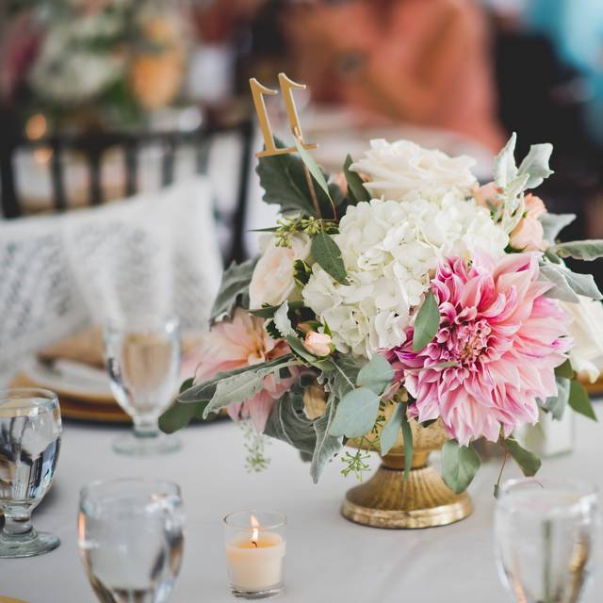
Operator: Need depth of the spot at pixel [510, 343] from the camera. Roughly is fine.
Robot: Roughly 1.5 m.
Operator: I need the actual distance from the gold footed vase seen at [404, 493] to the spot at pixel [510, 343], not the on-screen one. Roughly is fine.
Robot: That's roughly 0.2 m.
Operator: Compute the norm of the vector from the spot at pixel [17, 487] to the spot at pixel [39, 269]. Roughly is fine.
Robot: ~1.0 m
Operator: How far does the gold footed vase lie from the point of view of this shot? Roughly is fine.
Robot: Approximately 1.6 m.
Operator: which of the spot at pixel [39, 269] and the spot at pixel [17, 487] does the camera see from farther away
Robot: The spot at pixel [39, 269] is farther.
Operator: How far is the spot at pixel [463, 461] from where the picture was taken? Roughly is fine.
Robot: Approximately 1.5 m.
